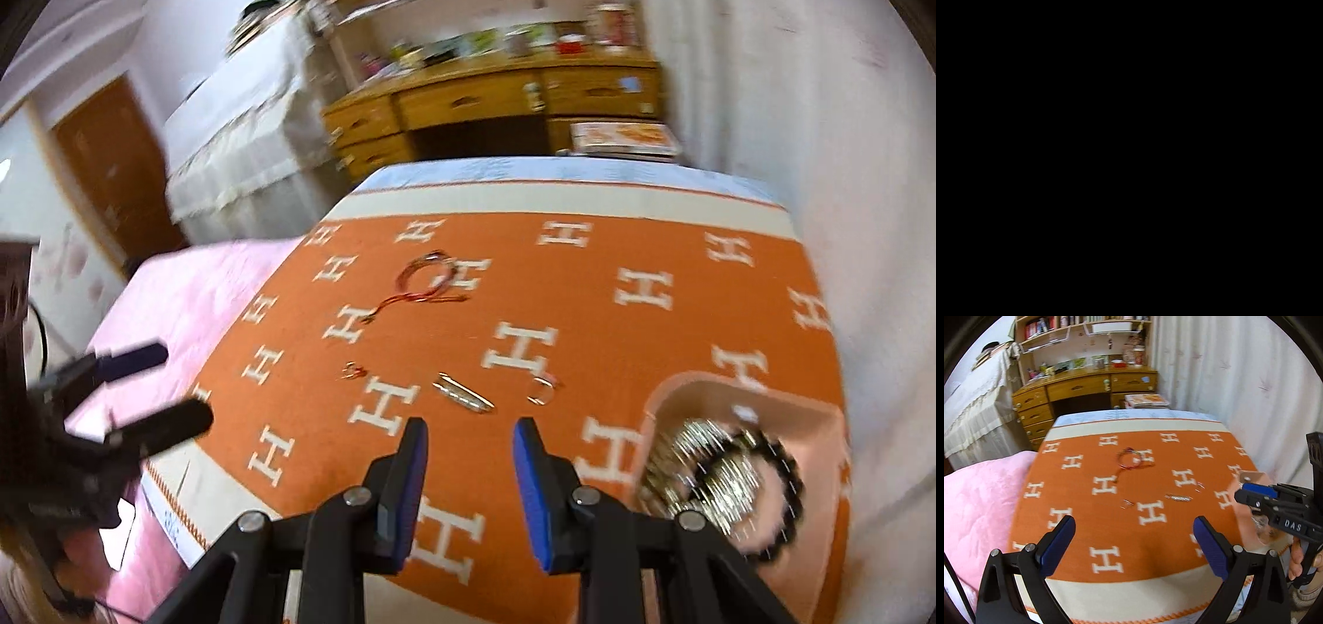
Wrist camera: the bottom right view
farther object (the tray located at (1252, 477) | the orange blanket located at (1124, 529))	the tray
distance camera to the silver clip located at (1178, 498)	0.279 m
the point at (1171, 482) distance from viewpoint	0.303 m
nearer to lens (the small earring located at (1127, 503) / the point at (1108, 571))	the point at (1108, 571)
